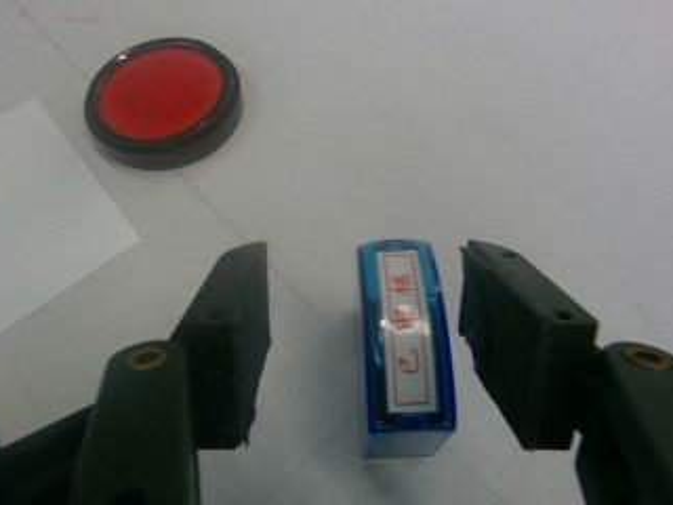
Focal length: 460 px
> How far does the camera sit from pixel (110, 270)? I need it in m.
0.173
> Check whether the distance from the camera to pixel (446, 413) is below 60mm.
No.
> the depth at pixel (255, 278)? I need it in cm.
9.0
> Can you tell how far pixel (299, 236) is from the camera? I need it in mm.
179
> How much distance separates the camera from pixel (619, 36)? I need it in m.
0.229
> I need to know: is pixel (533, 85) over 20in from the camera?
No.
